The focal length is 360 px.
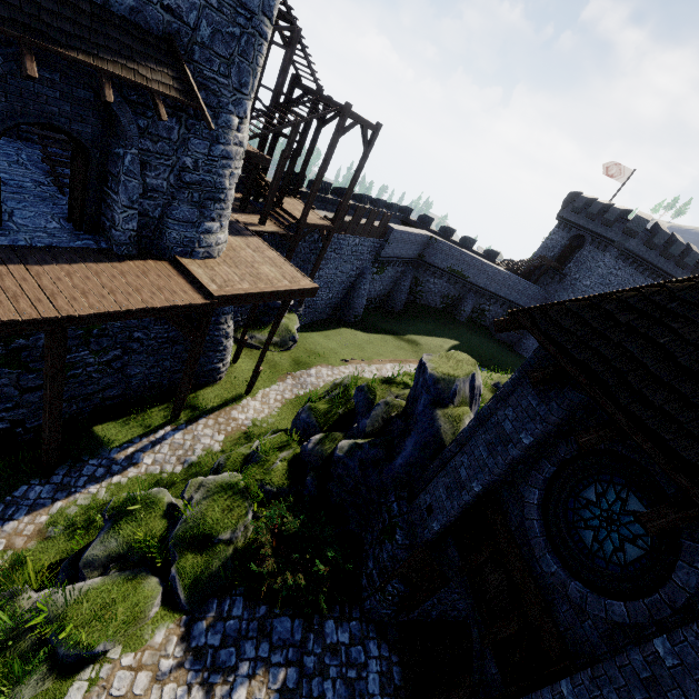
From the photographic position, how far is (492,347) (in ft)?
125

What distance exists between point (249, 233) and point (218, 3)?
8.37 m

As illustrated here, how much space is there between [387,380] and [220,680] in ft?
29.1

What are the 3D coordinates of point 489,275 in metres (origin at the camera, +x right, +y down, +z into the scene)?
(15.38, -8.17, 39.10)

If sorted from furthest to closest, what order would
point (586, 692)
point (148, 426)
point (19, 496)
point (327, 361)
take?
point (327, 361) → point (148, 426) → point (19, 496) → point (586, 692)

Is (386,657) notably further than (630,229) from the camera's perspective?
No

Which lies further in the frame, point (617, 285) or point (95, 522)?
point (617, 285)

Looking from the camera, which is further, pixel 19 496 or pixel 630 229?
pixel 630 229

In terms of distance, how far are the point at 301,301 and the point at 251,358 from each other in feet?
21.9

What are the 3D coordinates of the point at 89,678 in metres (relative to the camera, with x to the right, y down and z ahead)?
(-4.61, 5.83, 6.31)

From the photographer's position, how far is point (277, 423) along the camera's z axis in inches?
619

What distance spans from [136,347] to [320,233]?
12.8 metres

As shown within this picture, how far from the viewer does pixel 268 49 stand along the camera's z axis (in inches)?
632

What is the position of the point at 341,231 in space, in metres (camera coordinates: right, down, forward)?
(-0.55, -8.28, 24.96)

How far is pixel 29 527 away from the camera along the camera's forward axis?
371 inches

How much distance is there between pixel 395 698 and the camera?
759 cm

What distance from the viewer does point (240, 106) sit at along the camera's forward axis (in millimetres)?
10725

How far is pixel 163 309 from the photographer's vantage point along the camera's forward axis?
982cm

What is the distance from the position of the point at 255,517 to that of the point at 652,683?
8178 mm

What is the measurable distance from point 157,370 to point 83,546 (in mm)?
6414

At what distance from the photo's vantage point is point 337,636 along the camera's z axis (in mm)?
8028

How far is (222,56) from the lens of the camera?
9535 mm

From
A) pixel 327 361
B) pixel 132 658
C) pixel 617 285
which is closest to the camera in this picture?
pixel 132 658
